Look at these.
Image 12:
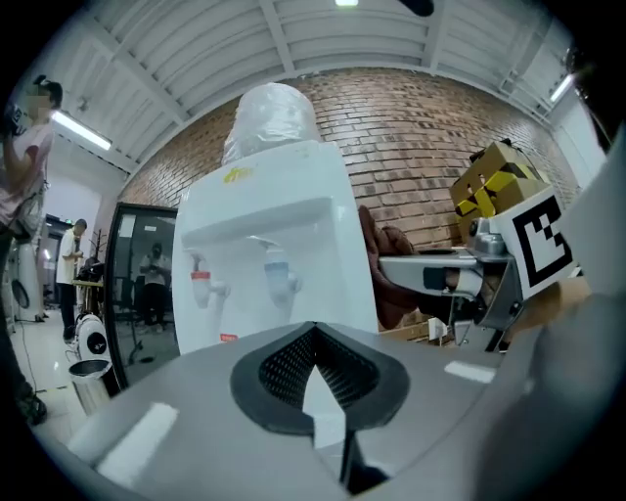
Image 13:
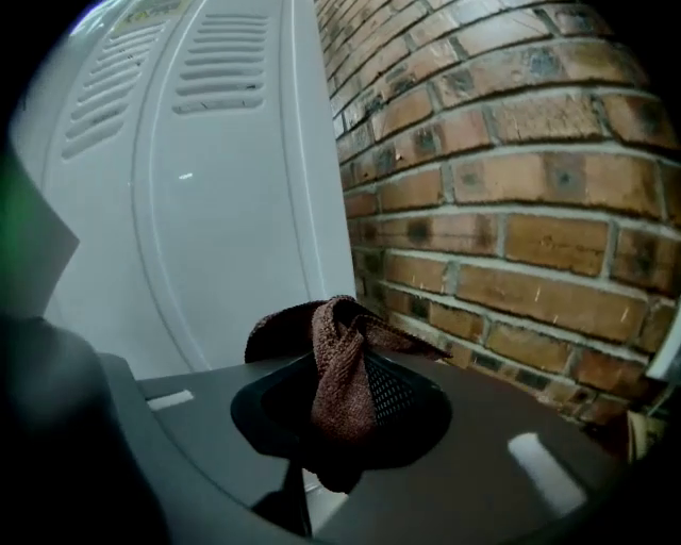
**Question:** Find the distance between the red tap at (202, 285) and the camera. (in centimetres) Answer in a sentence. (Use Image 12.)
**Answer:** The red tap at (202, 285) appears at a camera distance of 15.3 centimeters.

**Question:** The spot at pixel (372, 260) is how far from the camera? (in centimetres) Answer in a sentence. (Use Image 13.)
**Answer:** The camera sees the spot at pixel (372, 260) at a depth of 31.7 centimeters.

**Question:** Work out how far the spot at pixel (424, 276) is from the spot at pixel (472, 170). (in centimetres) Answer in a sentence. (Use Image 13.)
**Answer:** The Euclidean distance from the spot at pixel (424, 276) to the spot at pixel (472, 170) measures 15.3 centimeters.

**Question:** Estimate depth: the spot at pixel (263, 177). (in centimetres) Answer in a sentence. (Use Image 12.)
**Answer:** The scene depth at the spot at pixel (263, 177) is 17.8 centimeters.

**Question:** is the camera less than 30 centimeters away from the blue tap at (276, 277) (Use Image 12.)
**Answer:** Yes

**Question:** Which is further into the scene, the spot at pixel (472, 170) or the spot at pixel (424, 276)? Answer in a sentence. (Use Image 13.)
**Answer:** Between the spot at pixel (472, 170) and the spot at pixel (424, 276), the greater distance from the camera belongs to the spot at pixel (424, 276).

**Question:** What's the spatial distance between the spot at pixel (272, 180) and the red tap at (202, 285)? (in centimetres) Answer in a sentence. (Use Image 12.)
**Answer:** A string stretched from the spot at pixel (272, 180) to the red tap at (202, 285) would measure 15.7 centimeters.

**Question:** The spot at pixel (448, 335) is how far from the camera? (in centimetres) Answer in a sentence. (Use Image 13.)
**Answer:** The distance between the lens and the spot at pixel (448, 335) is 20.7 centimeters.

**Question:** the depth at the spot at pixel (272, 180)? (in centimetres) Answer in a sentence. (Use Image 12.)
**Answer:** The range from the camera to the spot at pixel (272, 180) is 17.5 centimeters.

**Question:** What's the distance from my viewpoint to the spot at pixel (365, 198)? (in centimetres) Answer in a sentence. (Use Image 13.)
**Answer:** The scene depth at the spot at pixel (365, 198) is 28.6 centimeters.

